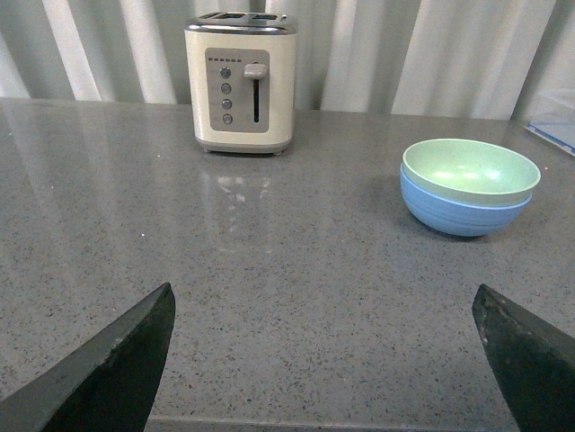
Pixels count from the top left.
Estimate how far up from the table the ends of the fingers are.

0.149 m

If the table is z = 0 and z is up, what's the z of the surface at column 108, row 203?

0.000 m

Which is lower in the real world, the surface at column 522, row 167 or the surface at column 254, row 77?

the surface at column 522, row 167

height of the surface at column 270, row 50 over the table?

0.155 m

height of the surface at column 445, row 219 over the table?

0.033 m

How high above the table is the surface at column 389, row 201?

0.000 m

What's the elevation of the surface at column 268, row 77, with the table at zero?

0.122 m

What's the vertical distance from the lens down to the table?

0.222 m

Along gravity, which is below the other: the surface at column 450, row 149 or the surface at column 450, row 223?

the surface at column 450, row 223

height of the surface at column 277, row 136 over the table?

0.039 m

